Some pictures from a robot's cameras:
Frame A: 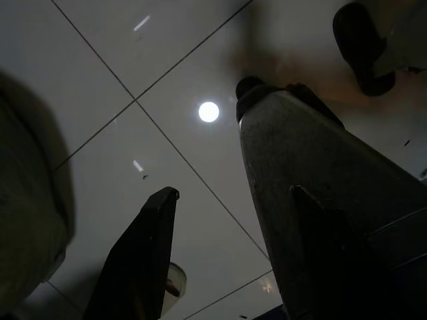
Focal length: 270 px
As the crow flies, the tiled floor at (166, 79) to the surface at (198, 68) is 77 mm.
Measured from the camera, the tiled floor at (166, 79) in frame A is 605 mm away.
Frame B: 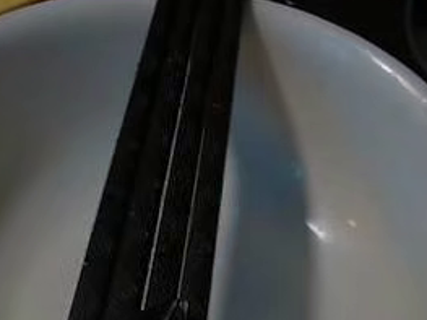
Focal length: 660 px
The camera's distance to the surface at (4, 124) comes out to 168 mm.
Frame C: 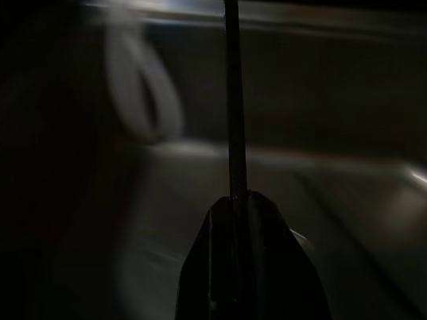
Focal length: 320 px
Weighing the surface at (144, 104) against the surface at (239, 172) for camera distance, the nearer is the surface at (239, 172).
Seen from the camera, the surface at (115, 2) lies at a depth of 305 mm.
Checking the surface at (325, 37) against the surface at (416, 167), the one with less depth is the surface at (325, 37).
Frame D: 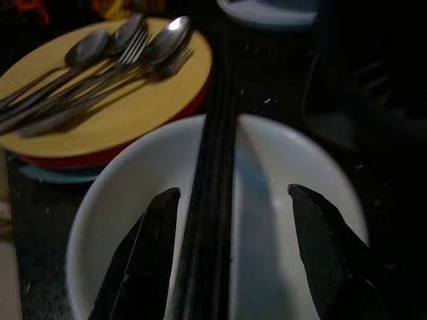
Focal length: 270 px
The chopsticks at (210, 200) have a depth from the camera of 128 mm.
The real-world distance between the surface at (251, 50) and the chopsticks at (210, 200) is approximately 260 mm.
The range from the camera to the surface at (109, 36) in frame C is 317 mm.
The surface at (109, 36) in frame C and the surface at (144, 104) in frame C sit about 83 mm from each other.
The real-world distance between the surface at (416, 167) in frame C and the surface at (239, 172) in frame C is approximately 375 mm.
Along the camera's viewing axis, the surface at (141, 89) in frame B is 148 mm out.
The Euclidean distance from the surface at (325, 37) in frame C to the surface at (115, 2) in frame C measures 201 mm.
